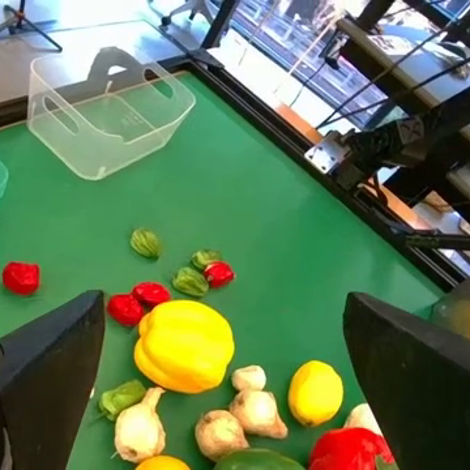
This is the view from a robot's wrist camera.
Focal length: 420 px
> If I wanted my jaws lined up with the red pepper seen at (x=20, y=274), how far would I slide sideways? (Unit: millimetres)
To line the gripper up with the red pepper seen at (x=20, y=274), it needs to move 148 mm left.
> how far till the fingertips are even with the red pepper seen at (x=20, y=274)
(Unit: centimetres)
Looking down the gripper's axis, the fingertips are behind the red pepper seen at (x=20, y=274) by 24.6 cm.
